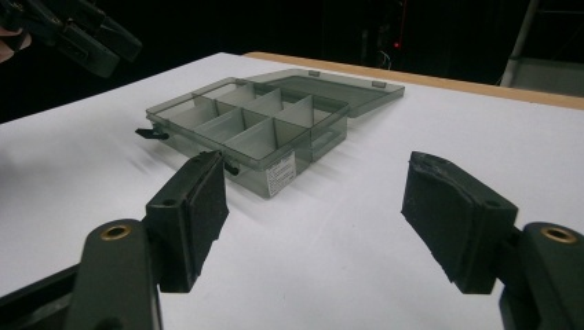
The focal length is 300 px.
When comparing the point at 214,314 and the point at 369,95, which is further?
the point at 369,95

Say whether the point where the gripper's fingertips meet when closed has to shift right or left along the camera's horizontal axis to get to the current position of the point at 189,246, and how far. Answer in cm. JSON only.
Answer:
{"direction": "left", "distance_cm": 3.4}

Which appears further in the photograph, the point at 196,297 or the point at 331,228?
the point at 331,228

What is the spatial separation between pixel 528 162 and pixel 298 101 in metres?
0.23

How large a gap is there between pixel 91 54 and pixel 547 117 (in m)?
0.46

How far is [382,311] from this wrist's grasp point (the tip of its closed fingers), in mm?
104

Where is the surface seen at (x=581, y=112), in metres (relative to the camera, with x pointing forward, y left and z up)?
(0.333, -0.324, 0.059)

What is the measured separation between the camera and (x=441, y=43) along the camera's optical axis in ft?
4.91

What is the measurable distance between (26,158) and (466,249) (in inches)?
18.15

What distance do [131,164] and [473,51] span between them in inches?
65.14

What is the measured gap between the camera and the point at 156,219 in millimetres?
68

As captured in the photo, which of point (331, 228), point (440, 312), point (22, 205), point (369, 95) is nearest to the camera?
point (440, 312)

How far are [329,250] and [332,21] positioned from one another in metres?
1.42

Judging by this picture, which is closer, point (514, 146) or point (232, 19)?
point (514, 146)

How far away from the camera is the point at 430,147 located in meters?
0.30

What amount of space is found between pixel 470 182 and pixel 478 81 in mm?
1738

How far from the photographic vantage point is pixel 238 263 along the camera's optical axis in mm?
205

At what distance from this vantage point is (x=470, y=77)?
4.996 feet

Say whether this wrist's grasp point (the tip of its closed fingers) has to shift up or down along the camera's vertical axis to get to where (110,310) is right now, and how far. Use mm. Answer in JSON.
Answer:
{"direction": "down", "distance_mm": 16}

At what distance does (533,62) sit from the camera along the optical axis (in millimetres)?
1327

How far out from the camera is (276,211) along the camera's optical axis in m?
0.24

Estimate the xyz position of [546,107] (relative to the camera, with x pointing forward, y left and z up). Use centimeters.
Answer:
(34.7, -29.7, 6.7)

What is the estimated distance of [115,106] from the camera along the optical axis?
18.92 inches

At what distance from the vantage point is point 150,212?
2.67 inches

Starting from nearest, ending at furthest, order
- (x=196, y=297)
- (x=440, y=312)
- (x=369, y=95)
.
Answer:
(x=440, y=312), (x=196, y=297), (x=369, y=95)

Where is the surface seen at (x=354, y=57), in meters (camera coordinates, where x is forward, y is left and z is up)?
(1.560, -0.330, 0.564)

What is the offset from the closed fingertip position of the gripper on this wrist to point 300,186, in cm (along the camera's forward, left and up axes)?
(15.5, 0.0, -1.3)
